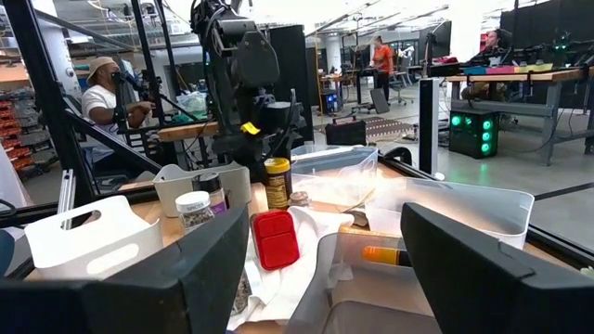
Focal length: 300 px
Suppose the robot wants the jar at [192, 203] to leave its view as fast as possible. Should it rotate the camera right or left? Right.
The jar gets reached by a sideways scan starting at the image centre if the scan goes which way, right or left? Left.
